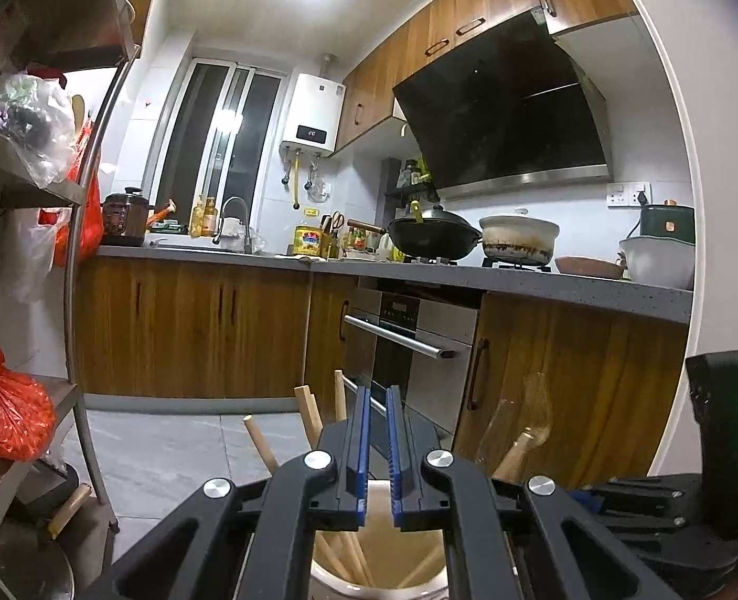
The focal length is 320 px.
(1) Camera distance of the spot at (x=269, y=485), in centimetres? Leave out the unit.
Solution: 6.5
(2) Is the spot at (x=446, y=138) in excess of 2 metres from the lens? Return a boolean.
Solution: false
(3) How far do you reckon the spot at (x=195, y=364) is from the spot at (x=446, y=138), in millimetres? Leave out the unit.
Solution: 1523
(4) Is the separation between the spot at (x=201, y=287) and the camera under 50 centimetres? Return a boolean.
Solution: false
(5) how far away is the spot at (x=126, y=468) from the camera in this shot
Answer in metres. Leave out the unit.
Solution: 0.805
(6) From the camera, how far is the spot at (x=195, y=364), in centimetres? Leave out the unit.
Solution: 132.2
